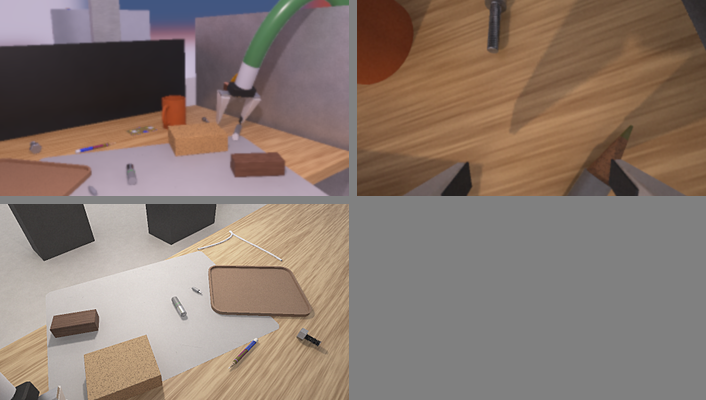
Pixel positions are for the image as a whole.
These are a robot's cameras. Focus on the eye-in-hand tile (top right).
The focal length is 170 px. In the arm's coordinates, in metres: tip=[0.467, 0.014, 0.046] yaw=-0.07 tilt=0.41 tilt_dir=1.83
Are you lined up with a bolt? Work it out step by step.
Bolt: at (495, 6)
Spot straight below the gripper: (545, 165)
Offset right in the image ≈ -0.032 m
Offset up in the image ≈ 0.108 m
Image right, in the arm's axes = (cos(yaw), sin(yaw)) = (cos(-0.07), sin(-0.07)) = (0.998, -0.070)
Image up, in the arm's axes = (-sin(yaw), cos(yaw)) = (0.070, 0.998)
Move = offset right · image right + offset up · image up = -0.032 · (0.998, -0.070) + 0.108 · (0.070, 0.998) = (-0.024, 0.110) m
New position = tip + move = (0.467, 0.014) + (-0.024, 0.110) = (0.443, 0.124) m
Length of the move = √((-0.024)² + 0.110²) = 0.113 m
Lined up (within 0.02 m)? 0.113 ≥ 0.02, so no
